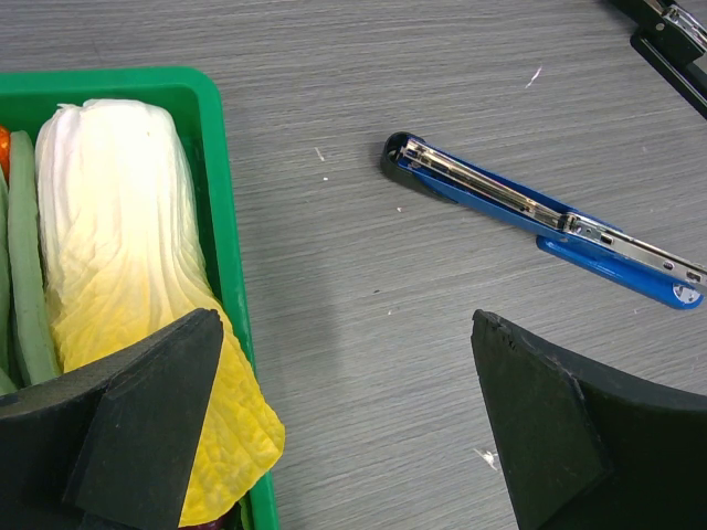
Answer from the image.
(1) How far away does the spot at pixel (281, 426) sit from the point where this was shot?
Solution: around 19.4 cm
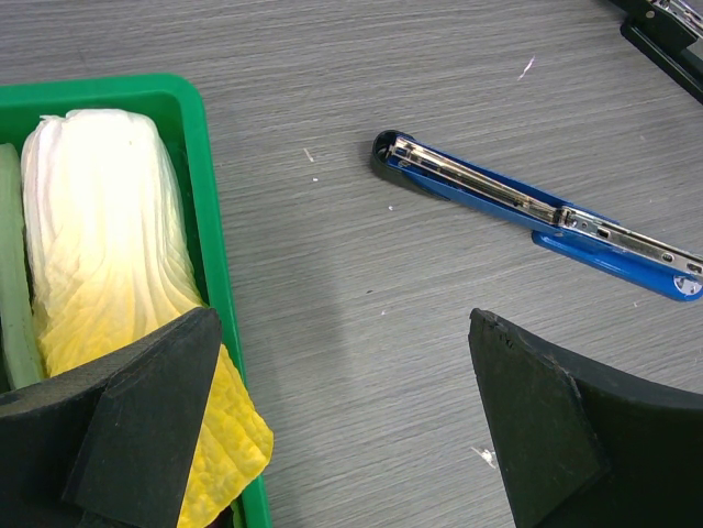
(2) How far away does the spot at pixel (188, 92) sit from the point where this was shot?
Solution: around 22.3 cm
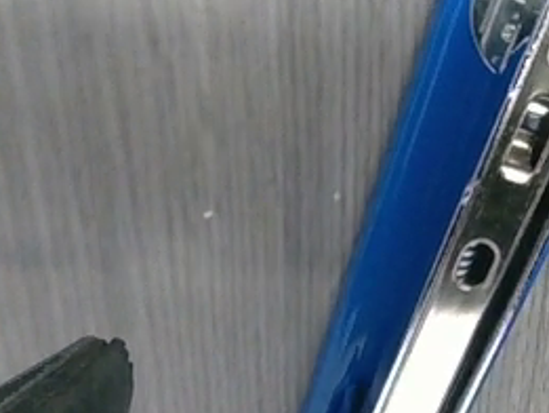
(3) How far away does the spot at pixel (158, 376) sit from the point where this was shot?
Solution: around 18.5 cm
